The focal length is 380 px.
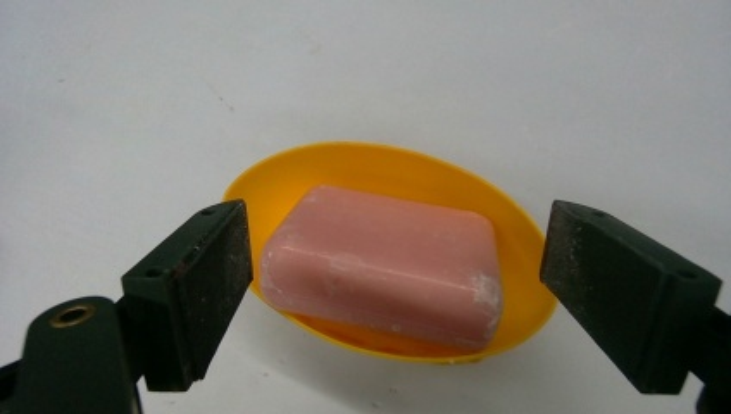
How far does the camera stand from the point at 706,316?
0.064 m

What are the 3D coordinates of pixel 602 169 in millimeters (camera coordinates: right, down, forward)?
(121, -19, 190)

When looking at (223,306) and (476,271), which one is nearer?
(223,306)

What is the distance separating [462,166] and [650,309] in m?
0.143

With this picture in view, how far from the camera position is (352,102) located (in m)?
0.235

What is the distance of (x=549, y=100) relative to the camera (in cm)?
21.2

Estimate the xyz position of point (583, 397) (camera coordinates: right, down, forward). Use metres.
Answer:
(0.089, 0.078, 0.151)

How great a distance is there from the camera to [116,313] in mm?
63

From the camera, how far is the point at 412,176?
0.506ft

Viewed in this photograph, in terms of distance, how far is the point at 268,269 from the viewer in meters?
0.119

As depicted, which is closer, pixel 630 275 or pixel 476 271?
pixel 630 275

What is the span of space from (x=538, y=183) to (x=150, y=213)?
223mm

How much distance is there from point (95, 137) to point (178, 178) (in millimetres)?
84

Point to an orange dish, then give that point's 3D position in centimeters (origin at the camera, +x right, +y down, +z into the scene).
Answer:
[393, 171], at (1.2, -1.4, 15.6)

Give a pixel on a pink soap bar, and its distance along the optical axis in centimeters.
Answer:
(385,263), 11.5 centimeters

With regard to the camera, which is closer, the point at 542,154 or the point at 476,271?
the point at 476,271

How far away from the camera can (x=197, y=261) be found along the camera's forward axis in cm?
7.1

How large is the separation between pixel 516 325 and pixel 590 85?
6.40 inches

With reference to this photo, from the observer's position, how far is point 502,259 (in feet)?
0.450
